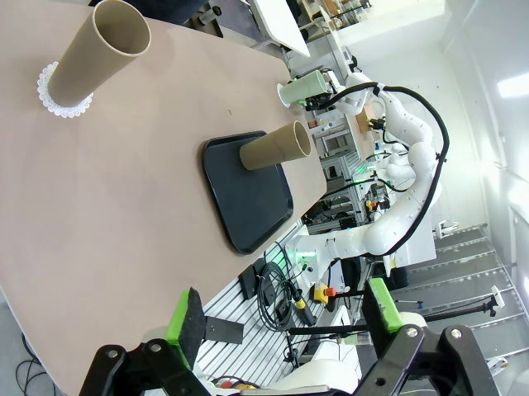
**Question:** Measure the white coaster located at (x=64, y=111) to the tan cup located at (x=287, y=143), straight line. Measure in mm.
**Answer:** about 447 mm

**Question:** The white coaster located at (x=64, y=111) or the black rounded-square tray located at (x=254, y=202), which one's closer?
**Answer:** the white coaster

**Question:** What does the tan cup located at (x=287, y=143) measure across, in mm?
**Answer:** about 72 mm

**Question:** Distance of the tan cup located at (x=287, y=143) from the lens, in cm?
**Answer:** about 64.4 cm

